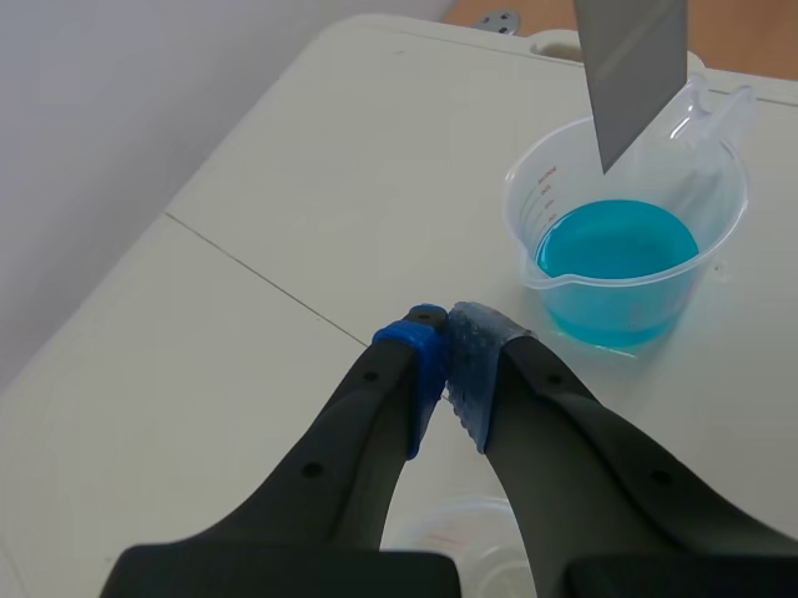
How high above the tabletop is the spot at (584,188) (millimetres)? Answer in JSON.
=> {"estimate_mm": 43}
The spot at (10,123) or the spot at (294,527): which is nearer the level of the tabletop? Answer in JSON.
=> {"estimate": "spot at (10,123)"}
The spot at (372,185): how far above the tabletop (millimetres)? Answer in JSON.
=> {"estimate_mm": 0}
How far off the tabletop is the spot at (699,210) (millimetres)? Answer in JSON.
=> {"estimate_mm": 46}
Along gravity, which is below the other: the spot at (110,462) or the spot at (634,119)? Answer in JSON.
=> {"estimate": "spot at (110,462)"}
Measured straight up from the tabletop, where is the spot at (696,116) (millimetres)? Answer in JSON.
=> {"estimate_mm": 78}
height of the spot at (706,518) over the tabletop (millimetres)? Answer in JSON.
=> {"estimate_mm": 205}
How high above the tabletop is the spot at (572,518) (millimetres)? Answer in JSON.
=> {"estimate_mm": 192}
